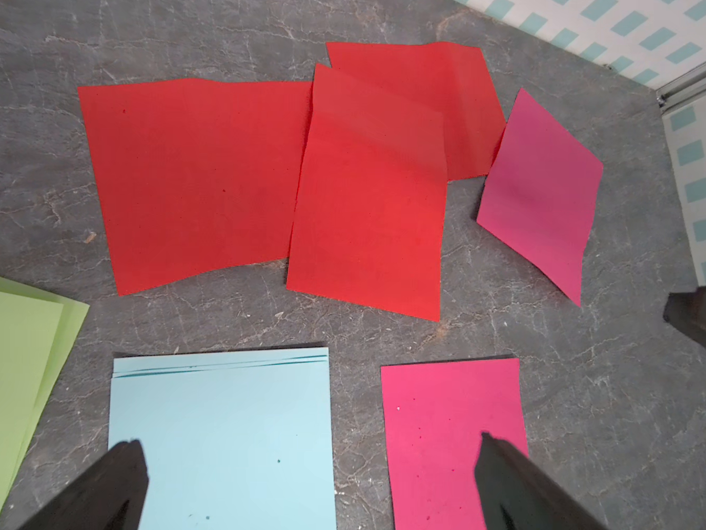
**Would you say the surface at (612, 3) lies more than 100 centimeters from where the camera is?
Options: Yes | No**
No

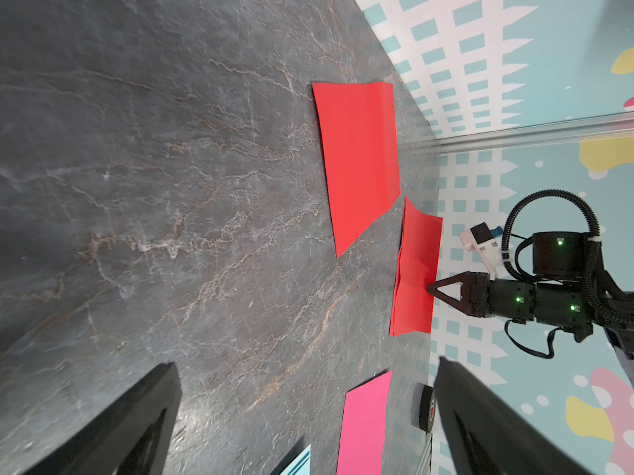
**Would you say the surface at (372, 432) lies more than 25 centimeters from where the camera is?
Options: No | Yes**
Yes

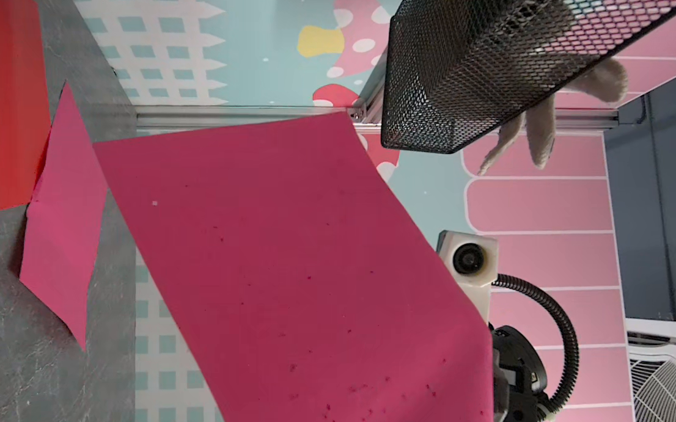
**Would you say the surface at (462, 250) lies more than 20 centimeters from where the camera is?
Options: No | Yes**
Yes

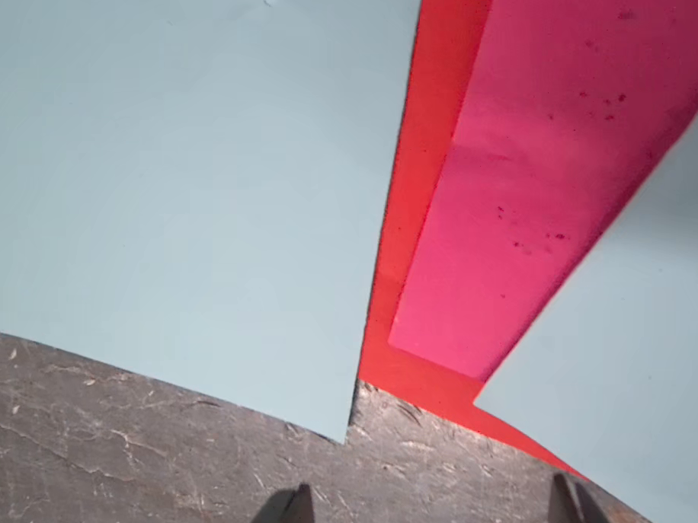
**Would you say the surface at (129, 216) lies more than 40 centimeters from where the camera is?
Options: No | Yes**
No

